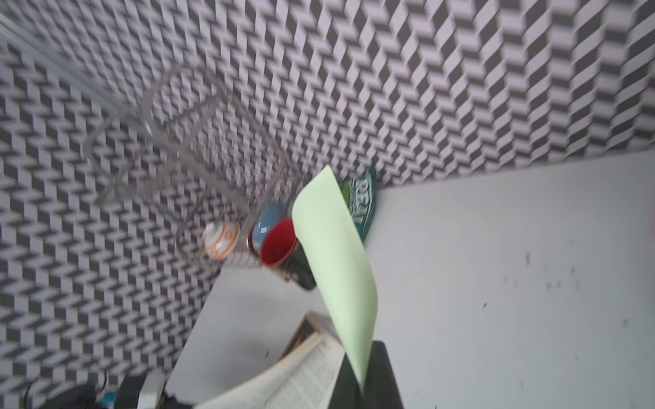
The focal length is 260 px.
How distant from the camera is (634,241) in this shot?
1.024 feet

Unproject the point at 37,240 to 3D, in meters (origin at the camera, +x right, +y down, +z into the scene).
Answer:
(-0.602, 0.069, 0.569)

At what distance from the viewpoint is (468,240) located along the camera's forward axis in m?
0.426

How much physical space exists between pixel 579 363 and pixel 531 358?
0.045 metres

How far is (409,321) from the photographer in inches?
16.21

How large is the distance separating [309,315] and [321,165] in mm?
298

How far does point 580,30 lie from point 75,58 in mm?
864

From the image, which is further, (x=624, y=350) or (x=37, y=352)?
(x=37, y=352)

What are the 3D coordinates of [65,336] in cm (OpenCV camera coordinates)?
(-56.4, 26.6, 58.8)

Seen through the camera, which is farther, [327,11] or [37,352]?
[37,352]

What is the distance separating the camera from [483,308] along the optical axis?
1.199ft

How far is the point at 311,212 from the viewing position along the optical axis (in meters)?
0.117

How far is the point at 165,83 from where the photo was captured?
1.763ft

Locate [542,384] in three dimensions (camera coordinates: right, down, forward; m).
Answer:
(0.251, 0.197, 0.296)

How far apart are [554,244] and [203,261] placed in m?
0.829

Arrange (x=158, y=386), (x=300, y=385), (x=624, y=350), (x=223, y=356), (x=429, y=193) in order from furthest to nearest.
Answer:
(x=223, y=356) → (x=429, y=193) → (x=300, y=385) → (x=158, y=386) → (x=624, y=350)

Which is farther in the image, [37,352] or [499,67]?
[37,352]

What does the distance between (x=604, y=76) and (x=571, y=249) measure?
8.08 inches

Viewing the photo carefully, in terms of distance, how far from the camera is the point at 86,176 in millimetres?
632

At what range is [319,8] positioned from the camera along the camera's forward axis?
0.338 m

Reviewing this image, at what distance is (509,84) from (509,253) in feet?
0.740

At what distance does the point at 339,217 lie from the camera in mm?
109

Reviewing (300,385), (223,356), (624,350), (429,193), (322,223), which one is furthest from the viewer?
(223,356)
